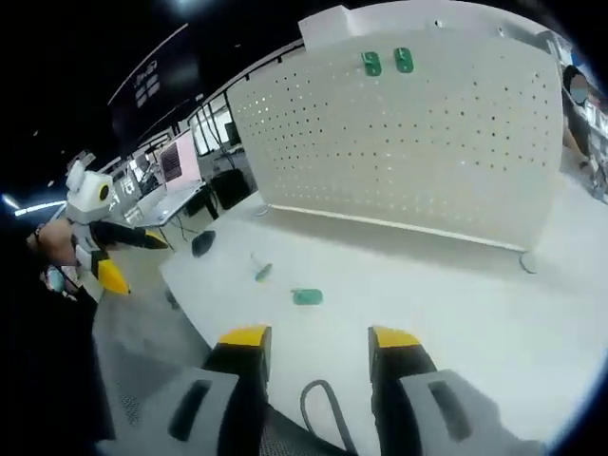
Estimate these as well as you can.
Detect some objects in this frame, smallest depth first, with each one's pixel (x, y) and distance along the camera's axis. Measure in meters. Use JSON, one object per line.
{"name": "green plastic part", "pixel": [300, 296], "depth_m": 0.293}
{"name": "green plastic part", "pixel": [262, 275], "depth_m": 0.365}
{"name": "black computer mouse", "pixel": [202, 242], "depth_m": 0.498}
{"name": "pink laptop", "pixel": [178, 161], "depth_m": 0.683}
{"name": "black monitor", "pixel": [231, 129], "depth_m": 2.492}

